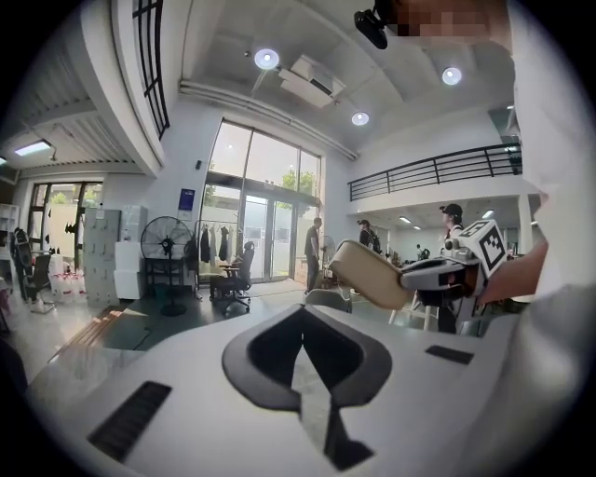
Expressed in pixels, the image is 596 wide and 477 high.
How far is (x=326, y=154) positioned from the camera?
14.602 feet

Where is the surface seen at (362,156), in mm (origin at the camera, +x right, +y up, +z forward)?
(2329, 3018, 4597)

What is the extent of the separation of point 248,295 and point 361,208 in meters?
4.257

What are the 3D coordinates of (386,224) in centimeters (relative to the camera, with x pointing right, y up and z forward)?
(402.4, 58.0, 593.9)

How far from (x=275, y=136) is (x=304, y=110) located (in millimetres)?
1401

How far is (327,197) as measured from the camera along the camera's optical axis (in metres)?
4.407

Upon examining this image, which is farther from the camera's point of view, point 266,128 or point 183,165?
point 266,128

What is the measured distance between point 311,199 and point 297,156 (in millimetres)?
1525

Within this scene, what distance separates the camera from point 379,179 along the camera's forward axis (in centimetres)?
407.9

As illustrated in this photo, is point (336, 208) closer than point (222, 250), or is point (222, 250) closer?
point (222, 250)

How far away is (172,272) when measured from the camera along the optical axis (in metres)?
2.123

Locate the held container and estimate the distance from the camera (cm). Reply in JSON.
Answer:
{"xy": [370, 274], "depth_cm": 21.3}

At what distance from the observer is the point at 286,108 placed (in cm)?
328.3

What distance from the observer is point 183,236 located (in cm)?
232.7

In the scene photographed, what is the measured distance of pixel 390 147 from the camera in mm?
3701

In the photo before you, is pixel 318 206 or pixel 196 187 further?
pixel 318 206

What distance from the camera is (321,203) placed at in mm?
4441

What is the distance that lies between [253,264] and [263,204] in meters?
1.570
